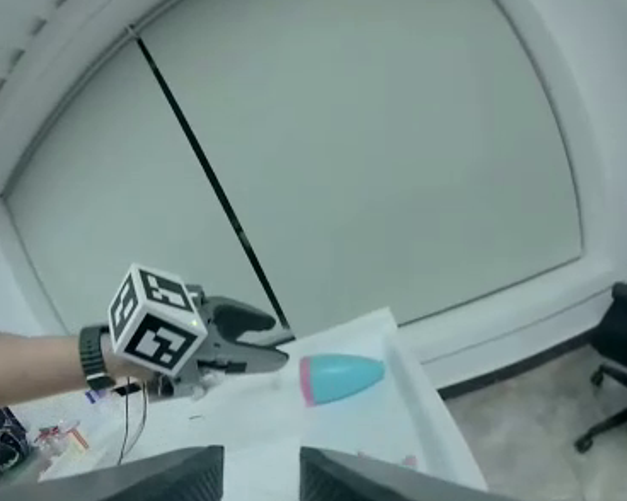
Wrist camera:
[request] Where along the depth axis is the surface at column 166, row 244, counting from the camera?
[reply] Approx. 130.4 centimeters.
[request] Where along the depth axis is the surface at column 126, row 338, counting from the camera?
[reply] Approx. 17.8 centimeters.
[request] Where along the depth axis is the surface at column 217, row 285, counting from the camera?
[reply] Approx. 133.8 centimeters.
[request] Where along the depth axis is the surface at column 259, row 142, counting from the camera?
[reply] Approx. 122.8 centimeters.
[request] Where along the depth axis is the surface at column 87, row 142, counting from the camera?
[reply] Approx. 121.3 centimeters.
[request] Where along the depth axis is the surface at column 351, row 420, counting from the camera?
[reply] Approx. 34.2 centimeters.
